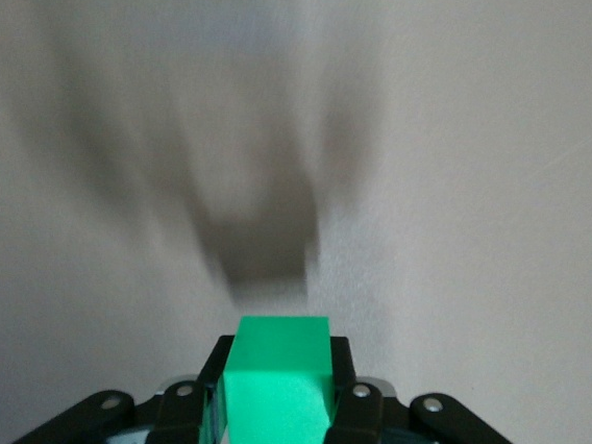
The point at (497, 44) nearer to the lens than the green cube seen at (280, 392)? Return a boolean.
False
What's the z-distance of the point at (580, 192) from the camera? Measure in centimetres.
Approximately 18.0 centimetres
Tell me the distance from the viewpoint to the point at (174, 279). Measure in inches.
Approximately 7.5 inches
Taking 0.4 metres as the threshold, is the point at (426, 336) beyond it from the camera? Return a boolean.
False
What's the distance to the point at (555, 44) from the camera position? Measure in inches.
Approximately 6.0 inches
